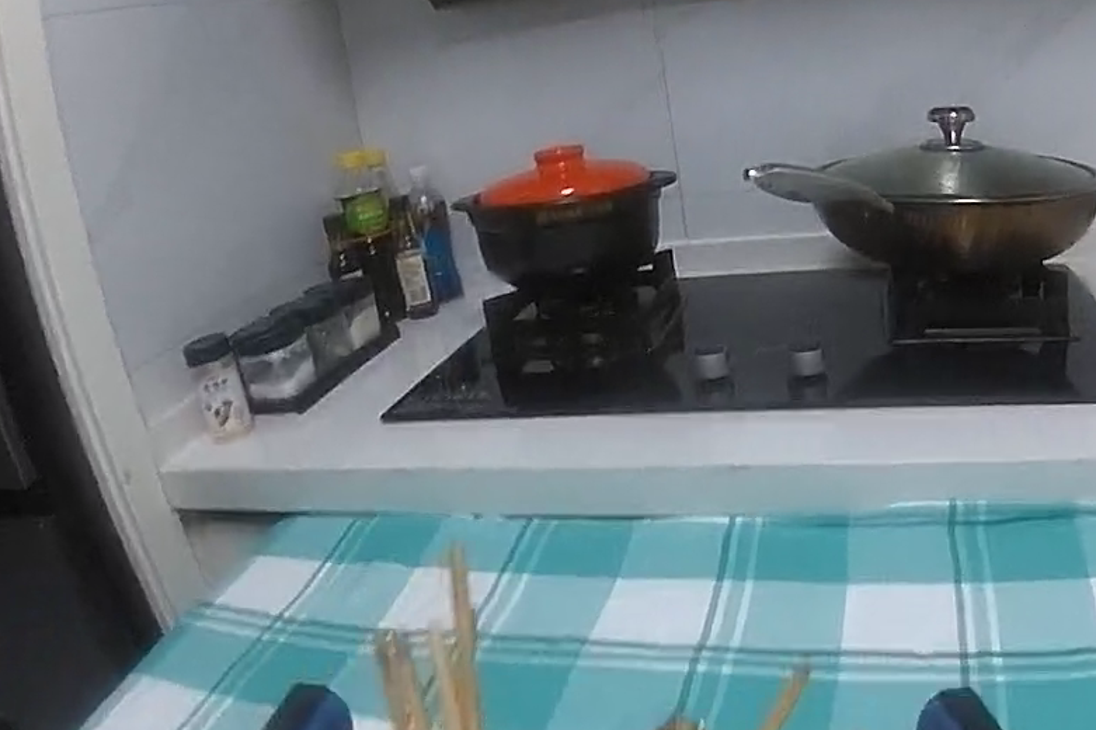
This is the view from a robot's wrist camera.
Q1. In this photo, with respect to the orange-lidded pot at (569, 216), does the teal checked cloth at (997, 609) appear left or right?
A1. right

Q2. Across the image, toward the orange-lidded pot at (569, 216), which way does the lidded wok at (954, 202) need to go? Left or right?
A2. left

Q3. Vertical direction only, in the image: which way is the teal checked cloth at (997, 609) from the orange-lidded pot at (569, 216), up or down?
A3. down

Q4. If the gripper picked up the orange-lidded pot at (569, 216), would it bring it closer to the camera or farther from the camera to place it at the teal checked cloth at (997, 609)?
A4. closer

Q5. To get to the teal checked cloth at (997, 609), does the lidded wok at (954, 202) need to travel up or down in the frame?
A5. down

